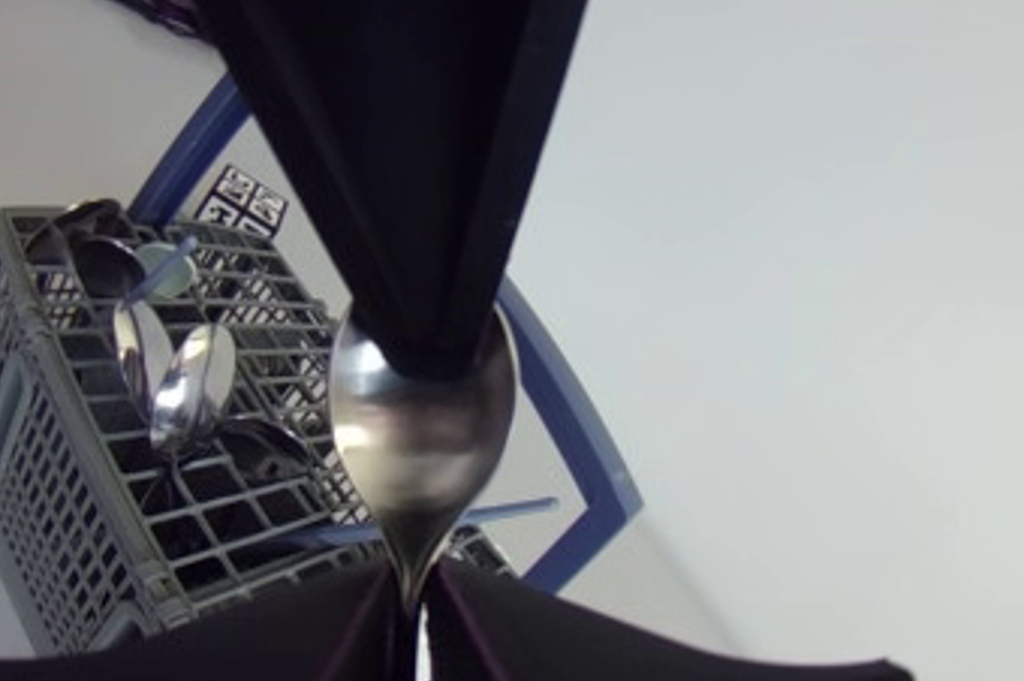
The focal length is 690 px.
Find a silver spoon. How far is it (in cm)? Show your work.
Location: (423, 438)
Edges: (348, 471), (498, 462)
Size in the image = sqrt((498 - 348)^2 + (471 - 462)^2) = 150 px
Actual size: about 2.2 cm
Depth = focal length * actual size / size in the image = 690 * 2.2 / 150 = 10.1 cm
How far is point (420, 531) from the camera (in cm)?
9.8
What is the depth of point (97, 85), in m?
0.587
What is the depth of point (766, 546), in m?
0.654
